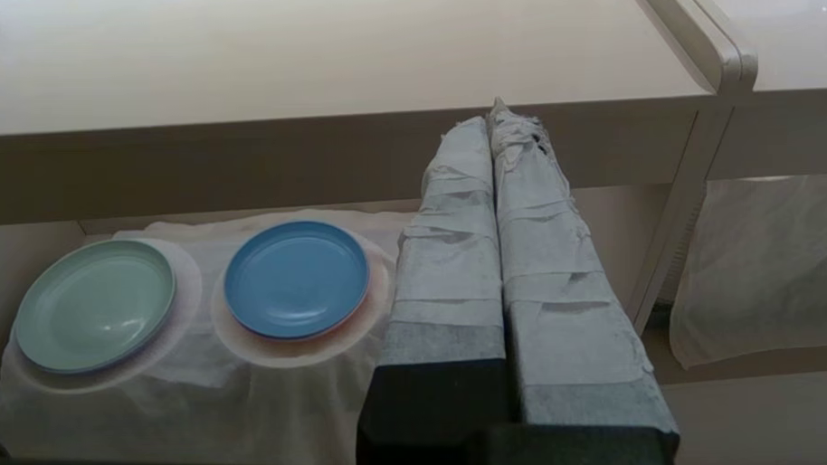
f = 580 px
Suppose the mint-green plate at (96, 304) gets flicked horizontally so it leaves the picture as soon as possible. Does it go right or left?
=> left
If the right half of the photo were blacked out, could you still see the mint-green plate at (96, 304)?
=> yes
